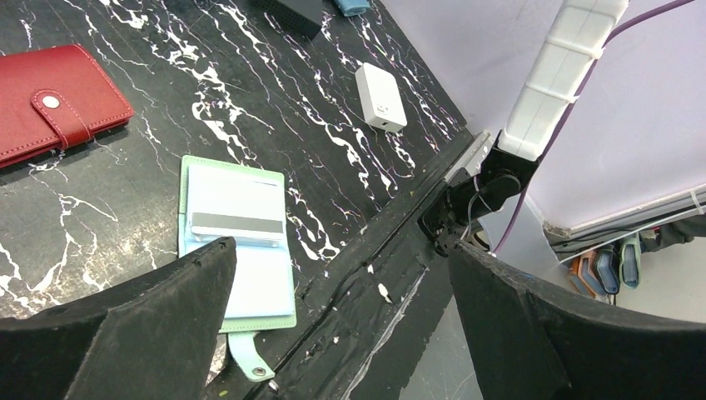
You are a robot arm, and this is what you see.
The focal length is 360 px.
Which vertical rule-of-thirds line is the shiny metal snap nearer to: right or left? left
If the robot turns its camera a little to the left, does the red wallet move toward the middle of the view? yes
